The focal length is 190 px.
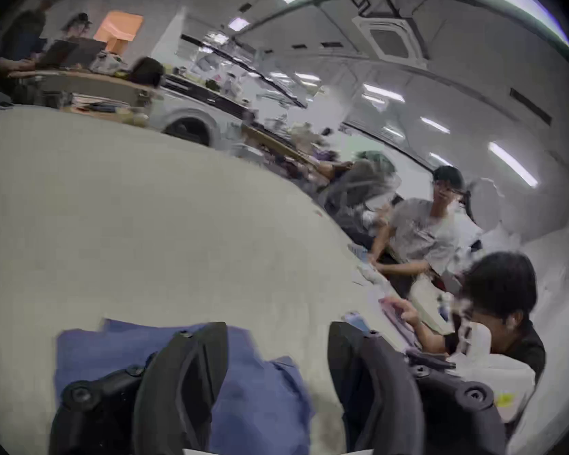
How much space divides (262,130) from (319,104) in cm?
588.2

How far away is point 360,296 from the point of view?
0.496 meters

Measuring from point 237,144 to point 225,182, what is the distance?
838mm

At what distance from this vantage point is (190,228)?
1.089 feet

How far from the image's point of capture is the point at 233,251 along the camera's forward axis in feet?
1.167

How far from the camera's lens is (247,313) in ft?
0.835

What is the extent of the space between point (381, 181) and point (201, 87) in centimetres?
138.5

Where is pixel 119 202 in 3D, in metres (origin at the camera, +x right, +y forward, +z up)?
(-0.291, 0.262, 0.050)

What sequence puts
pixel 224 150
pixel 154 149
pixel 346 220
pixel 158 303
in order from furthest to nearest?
pixel 346 220 → pixel 224 150 → pixel 154 149 → pixel 158 303

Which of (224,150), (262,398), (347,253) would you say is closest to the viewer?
(262,398)

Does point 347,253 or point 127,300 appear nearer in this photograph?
point 127,300

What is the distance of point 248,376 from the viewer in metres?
0.170

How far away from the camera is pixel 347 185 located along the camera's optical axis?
4.706ft

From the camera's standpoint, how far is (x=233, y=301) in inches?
10.19

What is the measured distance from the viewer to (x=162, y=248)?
254 mm

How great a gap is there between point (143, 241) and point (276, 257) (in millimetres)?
269

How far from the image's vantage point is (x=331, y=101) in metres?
5.673

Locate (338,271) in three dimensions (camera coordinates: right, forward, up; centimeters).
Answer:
(16.1, 54.9, -12.8)

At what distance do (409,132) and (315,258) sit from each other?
7835 millimetres

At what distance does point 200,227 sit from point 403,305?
0.606 m

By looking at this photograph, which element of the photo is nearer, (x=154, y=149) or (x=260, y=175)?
(x=154, y=149)

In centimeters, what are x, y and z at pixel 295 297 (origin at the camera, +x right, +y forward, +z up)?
(2.1, 34.6, -13.0)

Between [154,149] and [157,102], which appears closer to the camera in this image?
[154,149]
